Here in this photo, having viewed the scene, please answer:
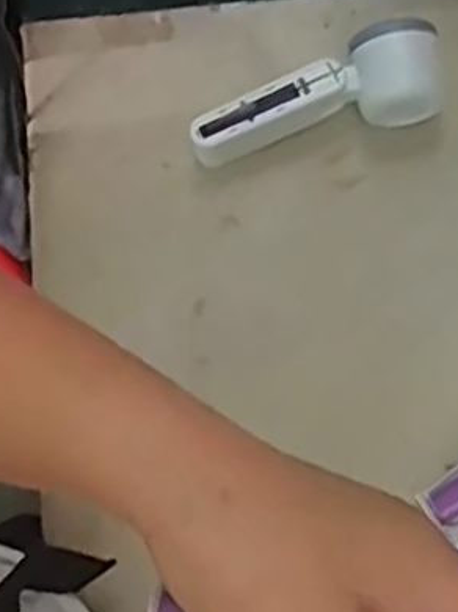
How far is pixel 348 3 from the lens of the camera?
615 millimetres

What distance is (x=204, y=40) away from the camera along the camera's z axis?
0.62m

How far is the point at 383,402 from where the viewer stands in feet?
1.87

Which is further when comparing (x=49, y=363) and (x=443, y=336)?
(x=443, y=336)

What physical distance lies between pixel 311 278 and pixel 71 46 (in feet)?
0.74

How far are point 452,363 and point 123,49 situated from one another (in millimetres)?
299

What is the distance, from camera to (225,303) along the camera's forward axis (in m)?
0.58

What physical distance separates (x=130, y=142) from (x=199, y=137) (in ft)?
0.20

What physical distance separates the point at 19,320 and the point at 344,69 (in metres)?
0.35

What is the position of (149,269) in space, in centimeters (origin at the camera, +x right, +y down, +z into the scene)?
(-4.8, -2.3, 57.9)

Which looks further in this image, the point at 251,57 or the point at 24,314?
the point at 251,57

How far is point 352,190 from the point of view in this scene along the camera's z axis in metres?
0.59

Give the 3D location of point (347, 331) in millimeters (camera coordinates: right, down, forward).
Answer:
(73, 16, 576)

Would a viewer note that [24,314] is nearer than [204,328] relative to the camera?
Yes

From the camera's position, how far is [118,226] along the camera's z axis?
587 millimetres

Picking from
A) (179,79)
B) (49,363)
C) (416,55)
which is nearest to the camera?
(49,363)

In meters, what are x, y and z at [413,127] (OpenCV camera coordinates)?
(0.119, -0.114, 0.586)

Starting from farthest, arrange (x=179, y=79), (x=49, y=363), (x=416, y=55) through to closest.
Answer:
(x=179, y=79) > (x=416, y=55) > (x=49, y=363)

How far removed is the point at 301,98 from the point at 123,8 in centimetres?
15.3

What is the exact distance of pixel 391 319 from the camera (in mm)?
577

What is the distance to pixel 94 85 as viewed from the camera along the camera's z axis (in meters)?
0.61

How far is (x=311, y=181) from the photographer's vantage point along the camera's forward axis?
59.0 cm

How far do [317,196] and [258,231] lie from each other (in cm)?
4.4
